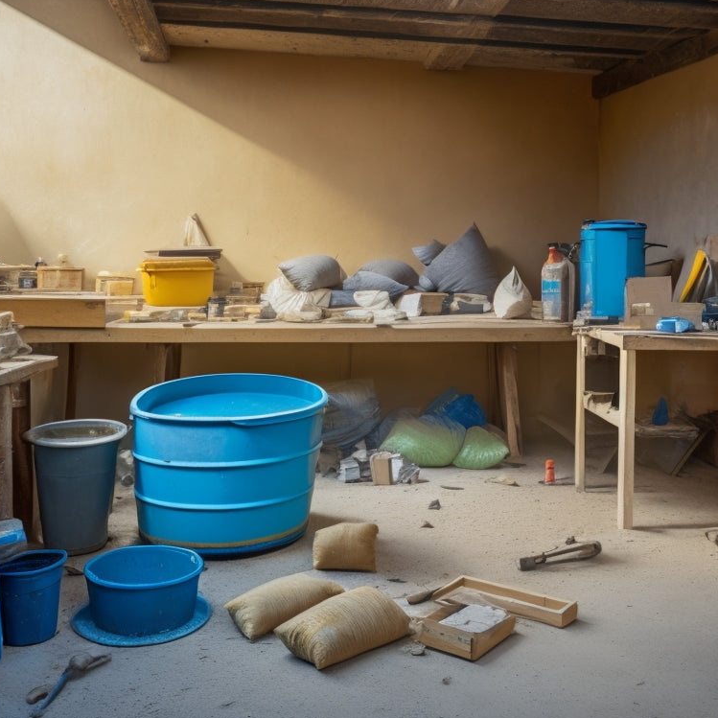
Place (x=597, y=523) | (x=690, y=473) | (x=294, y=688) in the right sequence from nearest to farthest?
(x=294, y=688), (x=597, y=523), (x=690, y=473)

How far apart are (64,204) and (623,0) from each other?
11.8 ft

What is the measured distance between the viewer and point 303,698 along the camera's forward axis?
2293mm

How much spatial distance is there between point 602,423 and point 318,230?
2.32 meters

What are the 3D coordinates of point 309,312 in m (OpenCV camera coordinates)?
(-0.30, -0.28, 4.80)

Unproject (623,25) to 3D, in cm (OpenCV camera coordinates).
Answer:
(156, -197, 478)

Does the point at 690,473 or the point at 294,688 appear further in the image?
the point at 690,473

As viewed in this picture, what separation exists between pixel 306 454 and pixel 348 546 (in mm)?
509

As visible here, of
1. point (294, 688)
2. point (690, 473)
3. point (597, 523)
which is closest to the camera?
point (294, 688)

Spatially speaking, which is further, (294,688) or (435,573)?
(435,573)

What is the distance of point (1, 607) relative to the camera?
104 inches

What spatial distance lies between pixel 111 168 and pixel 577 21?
10.0 ft

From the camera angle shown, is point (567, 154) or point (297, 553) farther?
point (567, 154)

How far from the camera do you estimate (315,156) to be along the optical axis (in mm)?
5517

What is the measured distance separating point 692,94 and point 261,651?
397 cm

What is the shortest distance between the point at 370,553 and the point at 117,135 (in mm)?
3471

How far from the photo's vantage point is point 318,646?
2.41 meters

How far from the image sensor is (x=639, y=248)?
15.1 ft

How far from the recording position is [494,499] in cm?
429

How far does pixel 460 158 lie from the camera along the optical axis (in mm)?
5695

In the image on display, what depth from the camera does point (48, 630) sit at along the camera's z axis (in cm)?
266

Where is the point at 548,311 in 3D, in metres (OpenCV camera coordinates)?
(1.14, -0.29, 4.86)

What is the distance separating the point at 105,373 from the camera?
17.9ft
